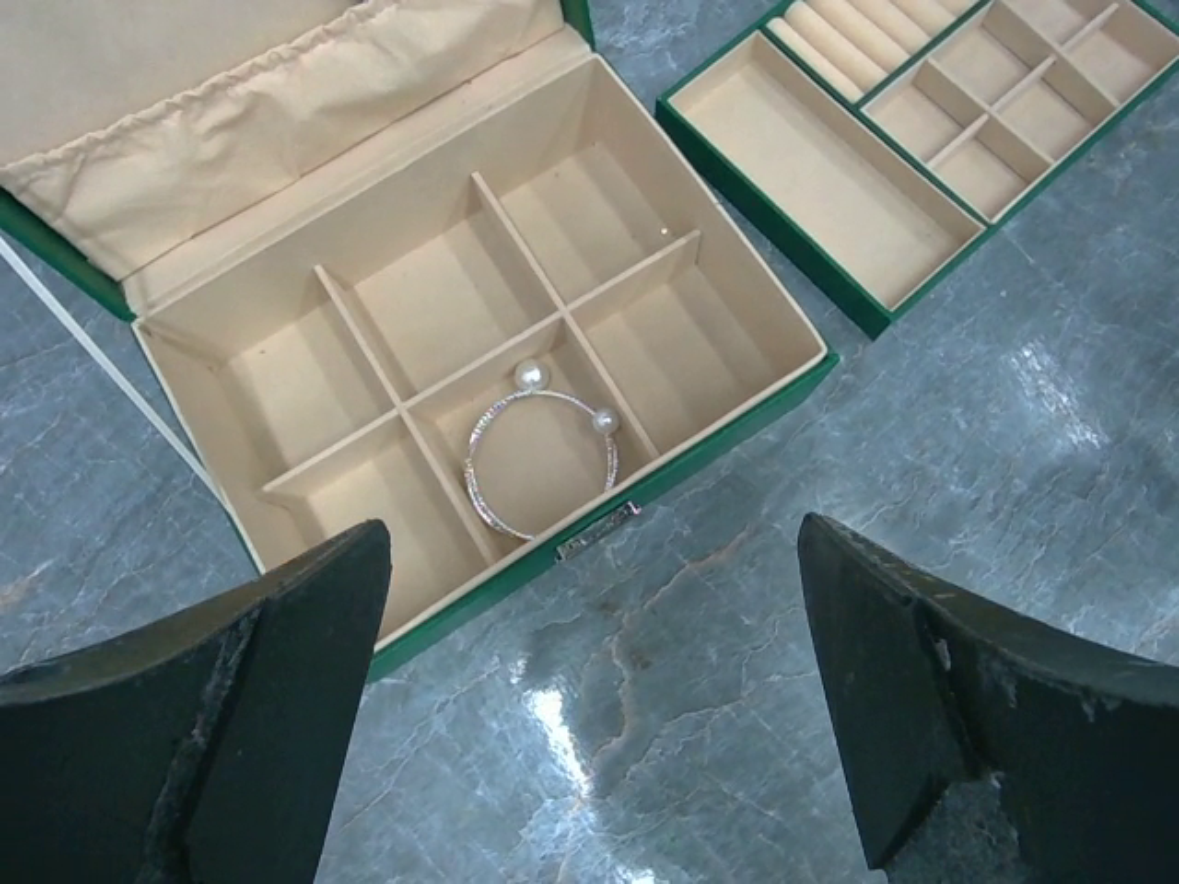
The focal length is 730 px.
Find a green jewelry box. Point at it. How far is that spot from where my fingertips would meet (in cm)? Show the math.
Where the fingertips would meet: at (592, 535), depth: about 14.9 cm
Green jewelry box: at (328, 332), depth: about 34.2 cm
Ahead = object depth - fingertip depth = 34.2 - 14.9 = 19.3 cm
Right of the fingertips: about -12.7 cm
Down from the fingertips: about -7.2 cm
Total distance = sqrt(ahead^2 + right^2 + down^2) = sqrt(19.3^2 + (-12.7)^2 + (-7.2)^2) = 24.2 cm
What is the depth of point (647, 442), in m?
0.29
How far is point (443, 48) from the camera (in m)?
0.28
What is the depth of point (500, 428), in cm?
32.8
